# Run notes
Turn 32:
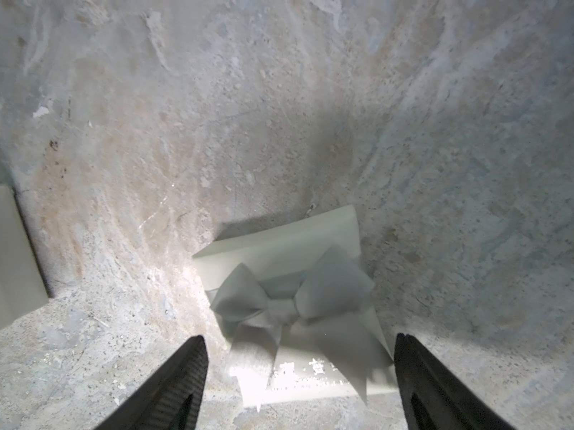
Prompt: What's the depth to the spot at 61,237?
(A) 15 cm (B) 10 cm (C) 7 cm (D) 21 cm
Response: (A) 15 cm

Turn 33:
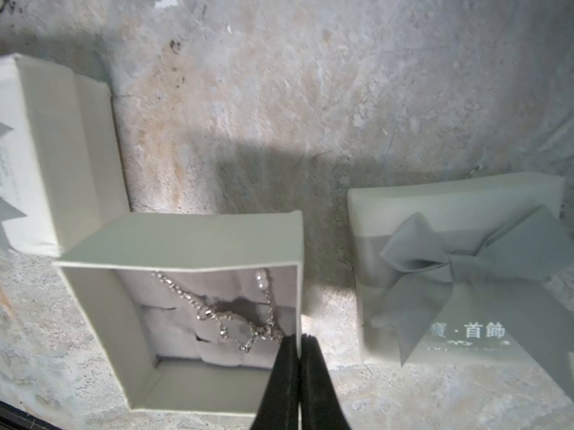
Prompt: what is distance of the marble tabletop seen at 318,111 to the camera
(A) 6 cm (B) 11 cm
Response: (B) 11 cm

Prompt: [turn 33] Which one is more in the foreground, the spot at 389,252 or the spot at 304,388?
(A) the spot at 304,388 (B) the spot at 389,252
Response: (A) the spot at 304,388

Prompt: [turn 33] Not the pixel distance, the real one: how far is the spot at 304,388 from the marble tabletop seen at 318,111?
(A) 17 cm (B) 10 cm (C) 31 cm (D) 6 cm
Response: (B) 10 cm

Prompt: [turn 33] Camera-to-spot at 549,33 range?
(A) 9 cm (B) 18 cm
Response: (A) 9 cm

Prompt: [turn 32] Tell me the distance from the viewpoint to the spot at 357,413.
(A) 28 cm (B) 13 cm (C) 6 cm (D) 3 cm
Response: (B) 13 cm

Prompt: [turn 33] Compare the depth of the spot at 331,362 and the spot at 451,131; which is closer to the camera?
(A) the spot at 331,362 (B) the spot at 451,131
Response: (B) the spot at 451,131

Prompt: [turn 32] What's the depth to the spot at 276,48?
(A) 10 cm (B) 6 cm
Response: (A) 10 cm

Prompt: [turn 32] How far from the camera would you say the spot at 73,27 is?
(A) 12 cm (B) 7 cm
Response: (A) 12 cm

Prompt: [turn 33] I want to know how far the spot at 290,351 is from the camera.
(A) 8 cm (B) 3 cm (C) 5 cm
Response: (A) 8 cm

